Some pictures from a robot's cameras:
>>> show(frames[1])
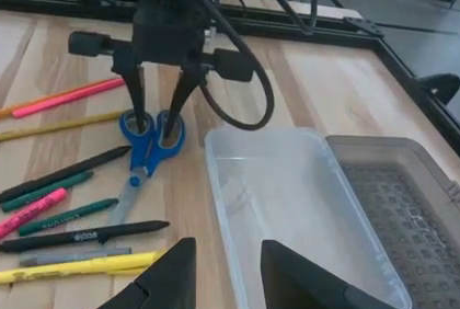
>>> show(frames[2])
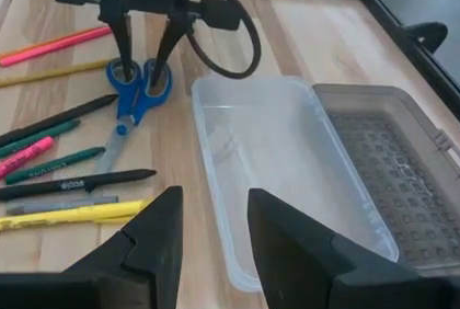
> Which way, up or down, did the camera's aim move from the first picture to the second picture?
down
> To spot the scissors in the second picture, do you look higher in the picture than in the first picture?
yes
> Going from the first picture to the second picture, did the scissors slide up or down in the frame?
up
